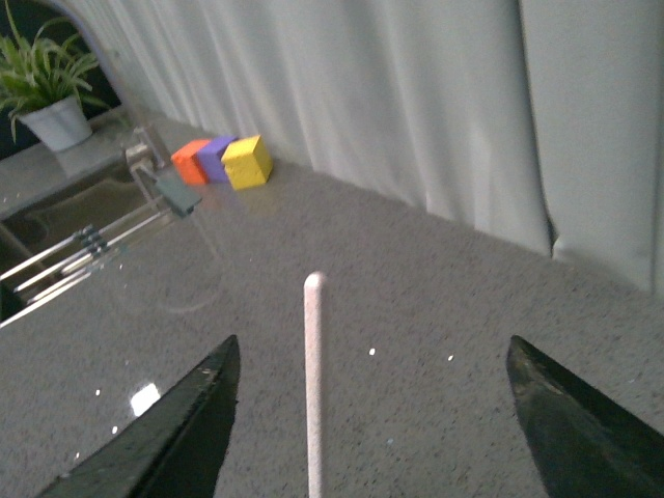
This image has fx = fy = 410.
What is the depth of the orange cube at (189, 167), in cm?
72.5
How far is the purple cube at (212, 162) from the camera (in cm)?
71.8
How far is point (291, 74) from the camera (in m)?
0.560
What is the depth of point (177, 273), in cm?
55.8
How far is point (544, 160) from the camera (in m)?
0.343
